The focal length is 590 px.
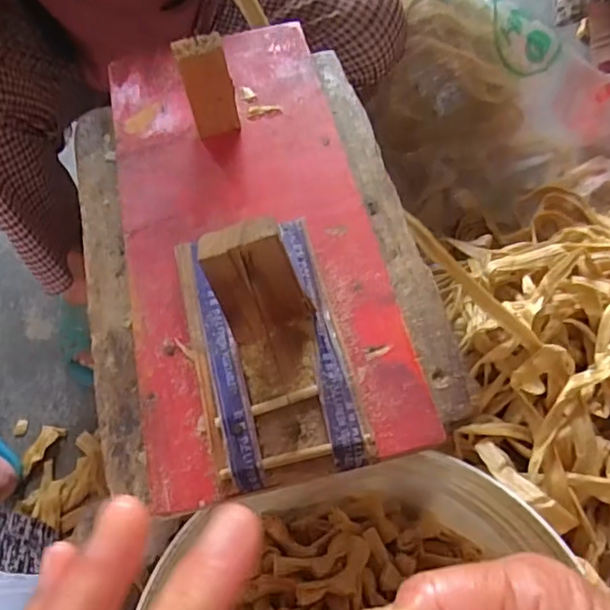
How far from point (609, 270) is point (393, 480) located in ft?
1.484

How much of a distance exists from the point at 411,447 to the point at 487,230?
620mm

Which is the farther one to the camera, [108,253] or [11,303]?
[11,303]

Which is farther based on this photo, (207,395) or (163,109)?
(163,109)

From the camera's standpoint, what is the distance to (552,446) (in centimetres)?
66.0

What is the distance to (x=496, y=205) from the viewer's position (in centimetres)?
88.9

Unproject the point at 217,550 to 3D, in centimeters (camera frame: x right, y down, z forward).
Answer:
(-2.2, 6.2, 14.8)

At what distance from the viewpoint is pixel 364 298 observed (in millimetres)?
374

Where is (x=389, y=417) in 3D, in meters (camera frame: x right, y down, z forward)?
(0.049, 0.065, 0.337)

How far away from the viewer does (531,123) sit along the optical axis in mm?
899

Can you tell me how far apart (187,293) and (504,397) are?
47.9 cm

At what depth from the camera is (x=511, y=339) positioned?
688 millimetres

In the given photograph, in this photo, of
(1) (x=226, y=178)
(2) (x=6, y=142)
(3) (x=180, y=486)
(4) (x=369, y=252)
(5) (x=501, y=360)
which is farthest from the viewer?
(5) (x=501, y=360)

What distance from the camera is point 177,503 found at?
1.061ft

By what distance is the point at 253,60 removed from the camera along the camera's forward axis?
1.602 ft

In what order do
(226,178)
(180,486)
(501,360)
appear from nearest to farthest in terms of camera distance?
(180,486), (226,178), (501,360)

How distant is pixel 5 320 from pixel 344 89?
2.248ft

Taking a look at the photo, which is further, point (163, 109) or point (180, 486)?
point (163, 109)

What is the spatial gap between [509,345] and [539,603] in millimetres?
546

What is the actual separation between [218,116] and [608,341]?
53.7 cm

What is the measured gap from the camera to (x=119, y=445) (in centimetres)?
35.3

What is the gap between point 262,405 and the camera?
323 mm

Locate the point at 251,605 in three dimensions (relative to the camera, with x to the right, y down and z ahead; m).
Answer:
(-0.043, 0.243, 0.474)
